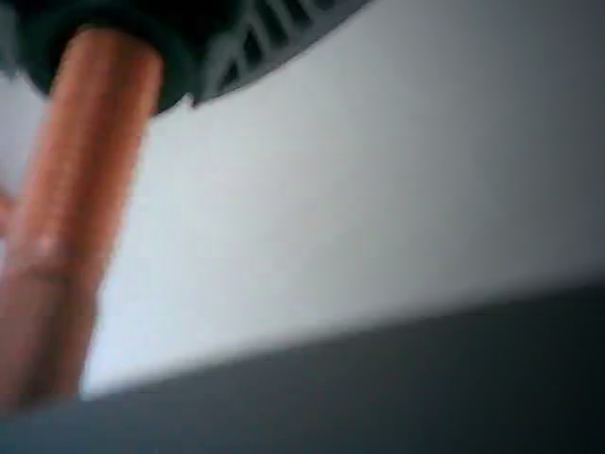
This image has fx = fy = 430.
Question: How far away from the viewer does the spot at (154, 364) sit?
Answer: about 23.7cm

